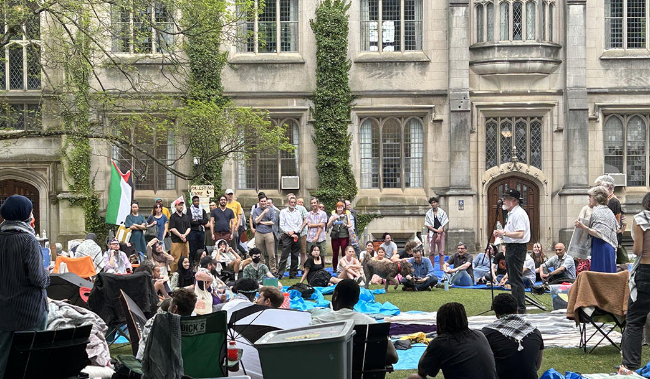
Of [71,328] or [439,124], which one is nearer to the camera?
[71,328]

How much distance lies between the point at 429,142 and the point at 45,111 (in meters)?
10.6

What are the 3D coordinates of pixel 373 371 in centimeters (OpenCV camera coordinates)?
(35, 132, 630)

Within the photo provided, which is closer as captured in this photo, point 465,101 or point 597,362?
point 597,362

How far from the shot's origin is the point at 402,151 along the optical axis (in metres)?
25.0

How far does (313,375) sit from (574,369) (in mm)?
4585

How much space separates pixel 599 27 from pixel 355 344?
68.5 ft

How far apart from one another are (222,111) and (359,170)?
16.2 feet

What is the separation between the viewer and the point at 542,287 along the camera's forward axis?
53.7ft

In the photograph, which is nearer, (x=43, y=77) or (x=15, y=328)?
(x=15, y=328)

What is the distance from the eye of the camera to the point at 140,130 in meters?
24.8

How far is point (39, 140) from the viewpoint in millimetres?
23939

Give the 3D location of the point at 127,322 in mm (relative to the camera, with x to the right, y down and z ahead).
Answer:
(-1945, 1307, 8528)

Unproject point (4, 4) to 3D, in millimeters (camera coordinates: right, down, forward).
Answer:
(-5923, -3434, 16026)

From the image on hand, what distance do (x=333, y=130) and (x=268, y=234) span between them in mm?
4972

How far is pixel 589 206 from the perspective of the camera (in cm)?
1168

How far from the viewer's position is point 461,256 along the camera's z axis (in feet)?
63.4

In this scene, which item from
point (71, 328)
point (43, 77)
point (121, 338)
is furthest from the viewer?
point (43, 77)

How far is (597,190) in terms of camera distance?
11.1m

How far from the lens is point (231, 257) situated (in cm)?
1764

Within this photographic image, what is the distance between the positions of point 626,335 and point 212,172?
1654 centimetres

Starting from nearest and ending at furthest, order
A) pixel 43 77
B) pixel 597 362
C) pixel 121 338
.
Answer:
pixel 597 362
pixel 121 338
pixel 43 77

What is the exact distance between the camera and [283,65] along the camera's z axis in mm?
24575
